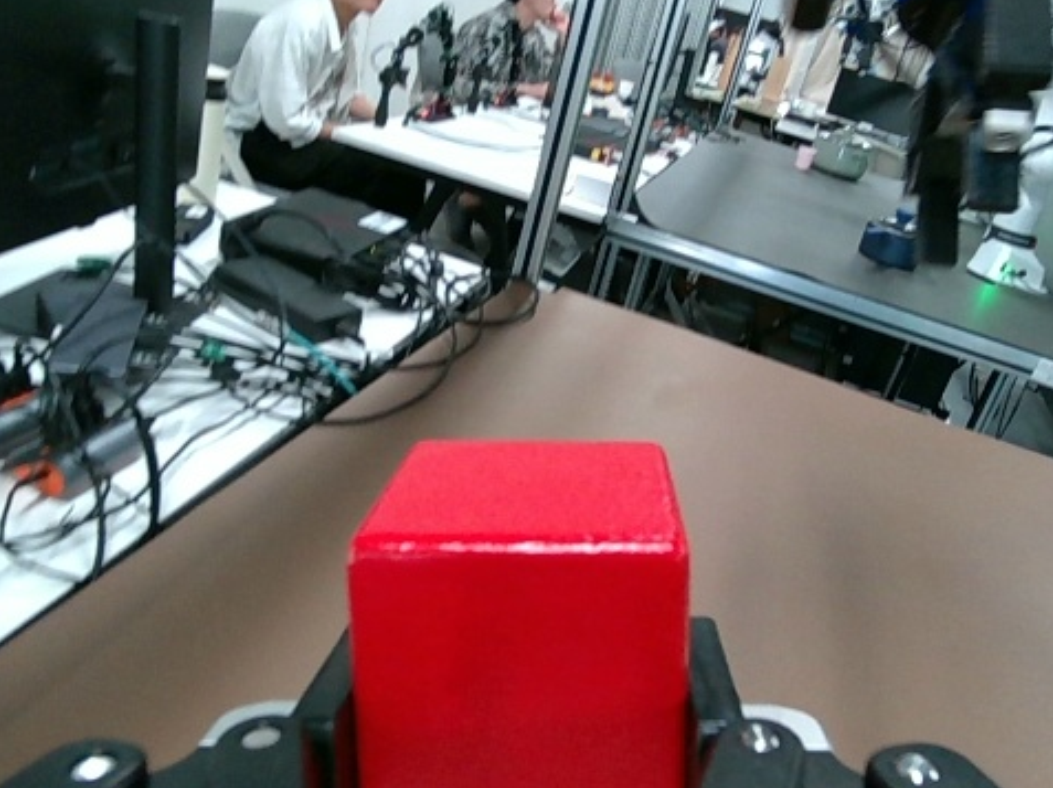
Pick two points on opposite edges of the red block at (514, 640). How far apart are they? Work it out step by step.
Actual size ≈ 4.9 cm
Edge pixels: (352, 640), (687, 640)
Size in the image = 687 - 352 = 335 px
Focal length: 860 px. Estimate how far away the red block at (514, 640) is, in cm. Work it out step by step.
Distance from the camera = focal length × actual size / size in the image = 860 × 4.9 / 335 = 12.6 cm
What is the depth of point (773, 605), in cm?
76.4
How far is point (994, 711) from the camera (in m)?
0.709
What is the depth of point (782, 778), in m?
0.106
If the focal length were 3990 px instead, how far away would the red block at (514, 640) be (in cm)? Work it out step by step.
Distance from the camera = focal length × actual size / size in the image = 3990 × 4.9 / 335 = 58.4 cm
